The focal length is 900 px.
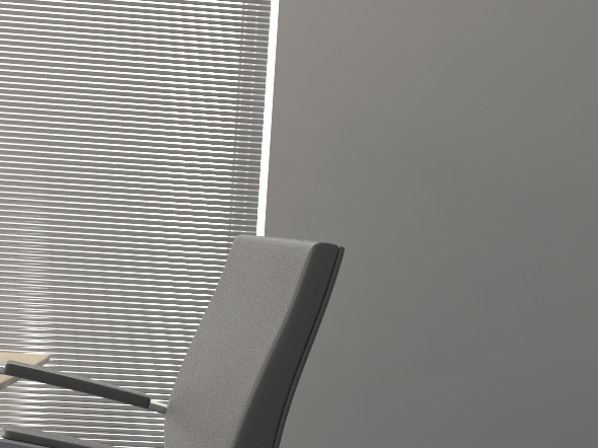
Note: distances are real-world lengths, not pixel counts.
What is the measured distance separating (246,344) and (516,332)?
181cm

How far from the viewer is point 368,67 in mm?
2972

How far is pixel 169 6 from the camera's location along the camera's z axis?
118 inches

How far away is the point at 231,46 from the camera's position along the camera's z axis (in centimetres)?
301

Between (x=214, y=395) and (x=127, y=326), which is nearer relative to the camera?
(x=214, y=395)

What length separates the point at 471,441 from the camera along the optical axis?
299 centimetres

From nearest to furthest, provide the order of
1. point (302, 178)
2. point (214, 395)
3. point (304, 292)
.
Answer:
point (304, 292), point (214, 395), point (302, 178)

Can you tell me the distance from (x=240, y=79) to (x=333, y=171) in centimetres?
44

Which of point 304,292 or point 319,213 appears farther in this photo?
point 319,213

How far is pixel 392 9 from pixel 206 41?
2.06 ft

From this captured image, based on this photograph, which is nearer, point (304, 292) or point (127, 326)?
point (304, 292)

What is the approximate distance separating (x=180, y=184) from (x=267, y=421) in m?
1.81

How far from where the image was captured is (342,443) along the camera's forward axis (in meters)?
2.96

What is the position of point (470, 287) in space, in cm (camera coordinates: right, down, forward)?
(57, 21, 299)

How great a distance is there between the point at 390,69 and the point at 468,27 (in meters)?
0.30

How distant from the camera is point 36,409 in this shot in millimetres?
2958

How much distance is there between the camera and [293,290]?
1.30m

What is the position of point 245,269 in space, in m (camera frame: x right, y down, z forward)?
(-0.09, 0.08, 1.58)

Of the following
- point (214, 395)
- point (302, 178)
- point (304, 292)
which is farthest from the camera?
point (302, 178)

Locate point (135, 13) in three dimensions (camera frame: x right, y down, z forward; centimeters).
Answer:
(-54, -70, 299)

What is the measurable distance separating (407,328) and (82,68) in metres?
1.38

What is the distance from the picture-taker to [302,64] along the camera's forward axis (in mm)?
2956

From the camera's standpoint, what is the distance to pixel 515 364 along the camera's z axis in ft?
9.85
